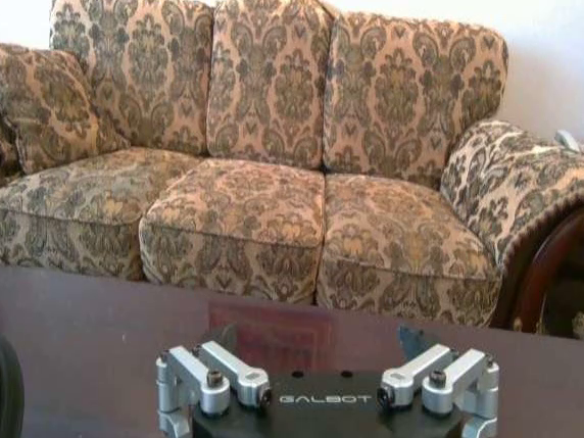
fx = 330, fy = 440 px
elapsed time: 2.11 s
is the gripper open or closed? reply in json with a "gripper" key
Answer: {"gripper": "open"}
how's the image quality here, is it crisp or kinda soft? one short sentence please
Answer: it's a bit soft and grainy, but everything main is still easy to make out.
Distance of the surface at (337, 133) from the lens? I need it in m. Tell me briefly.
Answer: Approximately 1.48 m.
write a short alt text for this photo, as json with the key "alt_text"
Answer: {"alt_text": "a patterned three-seat sofa behind a dark shiny surface, with a robot gripper at the bottom of the frame"}
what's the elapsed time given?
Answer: 2.11 s
